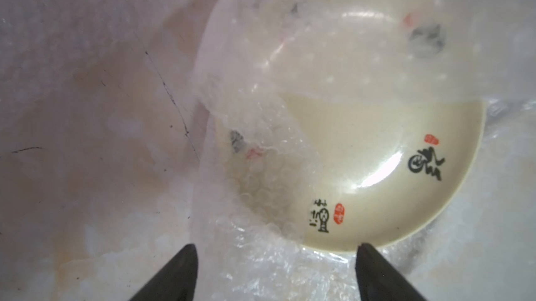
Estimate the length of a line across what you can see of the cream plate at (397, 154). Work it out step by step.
Real size ~ 15.3 cm
Edges: (227, 171), (464, 178)
Apparent size = sqrt((464 - 227)**2 + (178 - 171)**2) = 237 px
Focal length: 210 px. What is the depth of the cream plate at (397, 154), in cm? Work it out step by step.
Depth = focal length * real size / apparent size = 210 * 15.3 / 237 = 13.6 cm
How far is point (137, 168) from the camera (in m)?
0.148
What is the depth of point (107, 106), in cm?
14.2
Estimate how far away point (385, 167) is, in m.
0.140
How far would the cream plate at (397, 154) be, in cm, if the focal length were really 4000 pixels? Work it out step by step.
Depth = focal length * real size / apparent size = 4000 * 15.3 / 237 = 258.2 cm
